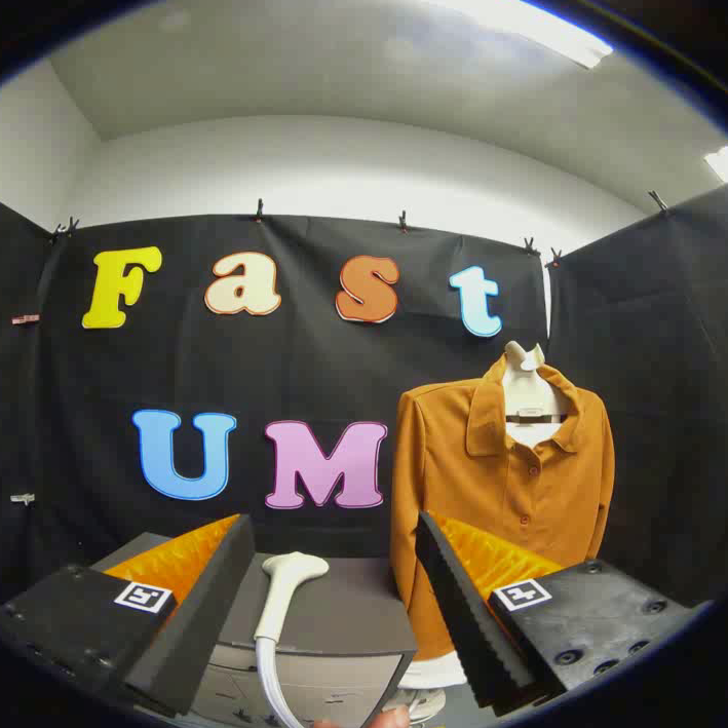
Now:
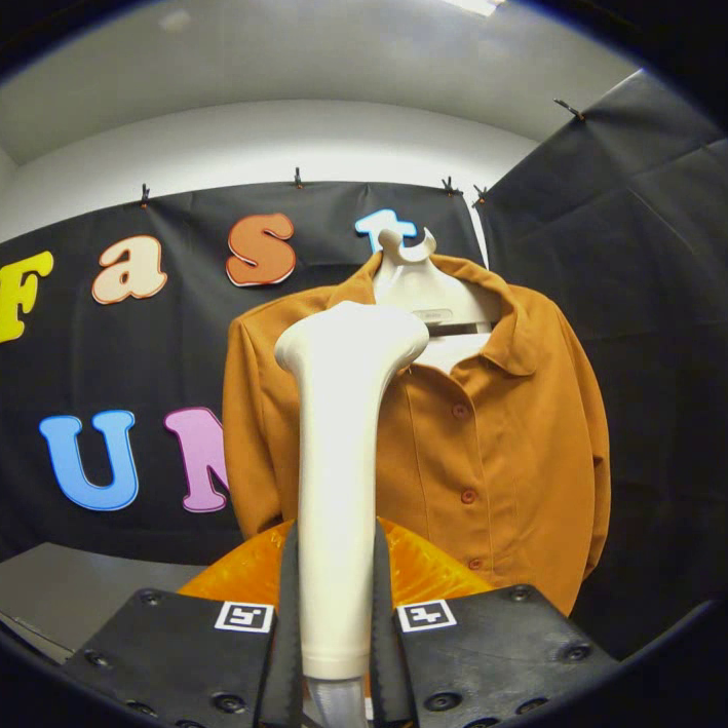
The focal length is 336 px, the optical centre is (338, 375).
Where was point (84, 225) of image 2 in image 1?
[194, 228]
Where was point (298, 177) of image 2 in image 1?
[403, 220]
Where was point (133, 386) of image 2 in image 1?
[238, 394]
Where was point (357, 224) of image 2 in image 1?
[452, 278]
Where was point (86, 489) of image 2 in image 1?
[172, 479]
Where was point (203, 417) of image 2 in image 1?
[301, 430]
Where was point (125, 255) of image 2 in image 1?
[240, 269]
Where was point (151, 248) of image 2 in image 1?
[267, 268]
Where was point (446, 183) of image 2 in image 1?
[528, 243]
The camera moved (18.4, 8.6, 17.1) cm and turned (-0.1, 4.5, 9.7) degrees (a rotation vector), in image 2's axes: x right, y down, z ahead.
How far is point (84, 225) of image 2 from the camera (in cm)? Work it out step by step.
Match in image 1: (194, 228)
Lens distortion: too large to triangulate
Depth ~ 75.7 cm
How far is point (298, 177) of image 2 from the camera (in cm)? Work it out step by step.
Match in image 1: (403, 220)
Lens distortion: too large to triangulate
Depth ~ 98.8 cm
